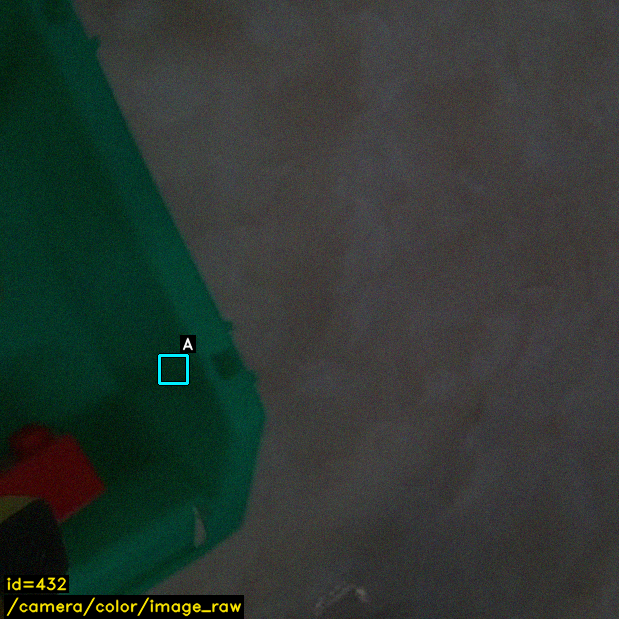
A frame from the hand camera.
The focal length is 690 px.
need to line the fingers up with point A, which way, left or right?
left

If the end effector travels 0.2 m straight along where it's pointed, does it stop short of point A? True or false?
false

